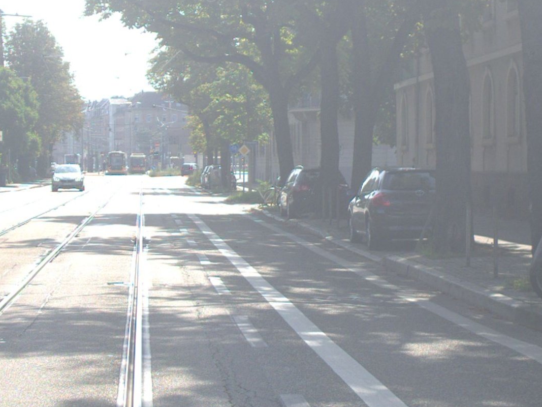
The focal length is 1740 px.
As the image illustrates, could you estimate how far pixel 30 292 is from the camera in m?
20.4

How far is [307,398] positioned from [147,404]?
103cm

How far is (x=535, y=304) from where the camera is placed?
58.9ft

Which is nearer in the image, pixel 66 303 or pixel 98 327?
pixel 98 327

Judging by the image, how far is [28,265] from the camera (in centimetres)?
2519

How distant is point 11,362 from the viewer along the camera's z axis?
13079mm

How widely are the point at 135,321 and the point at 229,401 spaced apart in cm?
542

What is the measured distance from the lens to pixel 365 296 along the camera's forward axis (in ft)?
67.0

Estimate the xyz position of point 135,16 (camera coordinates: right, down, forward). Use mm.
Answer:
(-4658, -6376, 59583)

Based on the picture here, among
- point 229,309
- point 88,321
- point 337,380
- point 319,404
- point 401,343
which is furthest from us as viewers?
point 229,309

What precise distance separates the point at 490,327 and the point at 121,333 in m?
3.84

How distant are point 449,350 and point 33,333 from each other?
366 cm

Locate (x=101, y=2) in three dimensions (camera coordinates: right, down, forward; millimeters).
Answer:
(-5697, -6733, 58402)

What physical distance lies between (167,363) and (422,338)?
328cm

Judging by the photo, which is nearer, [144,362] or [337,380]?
[337,380]

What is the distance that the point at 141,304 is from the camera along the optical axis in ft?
60.7

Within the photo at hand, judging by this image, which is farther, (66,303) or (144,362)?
(66,303)

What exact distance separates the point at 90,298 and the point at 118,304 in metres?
1.00

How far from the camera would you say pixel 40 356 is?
13.5 m

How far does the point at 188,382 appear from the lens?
12.1m

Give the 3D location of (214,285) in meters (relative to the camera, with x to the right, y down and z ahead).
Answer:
(-0.70, 1.00, 21.37)

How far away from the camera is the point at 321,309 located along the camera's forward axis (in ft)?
60.5

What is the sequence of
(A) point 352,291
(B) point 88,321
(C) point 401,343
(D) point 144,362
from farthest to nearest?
(A) point 352,291
(B) point 88,321
(C) point 401,343
(D) point 144,362
